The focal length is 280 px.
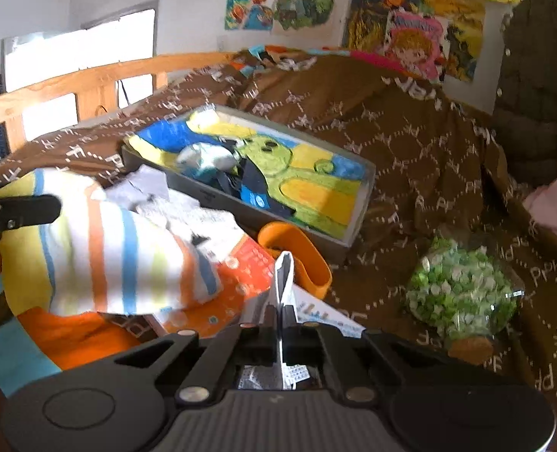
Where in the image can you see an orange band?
[297, 253]

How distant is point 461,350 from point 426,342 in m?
0.04

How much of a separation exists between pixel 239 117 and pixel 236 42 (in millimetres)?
837

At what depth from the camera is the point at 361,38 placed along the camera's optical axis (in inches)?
34.76

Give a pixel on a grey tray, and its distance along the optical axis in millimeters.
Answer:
(362,204), 405 millimeters

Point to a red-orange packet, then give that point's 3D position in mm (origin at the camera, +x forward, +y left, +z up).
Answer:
(244, 280), at (245, 30, -48)

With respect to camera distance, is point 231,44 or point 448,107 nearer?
point 448,107

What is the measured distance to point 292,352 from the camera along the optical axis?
8.8 cm

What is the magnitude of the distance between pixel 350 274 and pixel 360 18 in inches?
40.67

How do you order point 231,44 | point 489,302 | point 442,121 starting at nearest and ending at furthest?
1. point 489,302
2. point 442,121
3. point 231,44

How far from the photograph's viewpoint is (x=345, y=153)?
49.4 cm

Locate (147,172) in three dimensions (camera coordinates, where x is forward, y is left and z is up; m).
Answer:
(0.313, 0.158, 0.066)

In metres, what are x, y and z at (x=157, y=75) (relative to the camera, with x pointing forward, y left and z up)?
(0.670, 0.342, 0.433)

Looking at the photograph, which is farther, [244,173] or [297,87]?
[297,87]

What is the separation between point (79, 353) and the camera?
0.17 meters

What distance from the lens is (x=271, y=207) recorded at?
0.36 metres

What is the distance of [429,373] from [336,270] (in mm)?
262

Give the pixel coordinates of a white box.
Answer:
[324,315]

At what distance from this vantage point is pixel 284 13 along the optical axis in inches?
37.01

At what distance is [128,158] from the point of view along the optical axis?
36.6 centimetres

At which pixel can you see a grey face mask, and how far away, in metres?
(284,280), 0.141 metres

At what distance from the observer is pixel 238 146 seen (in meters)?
0.49

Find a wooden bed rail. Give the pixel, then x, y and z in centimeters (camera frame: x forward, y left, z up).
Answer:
[83, 81], at (46.7, 43.8, 33.5)
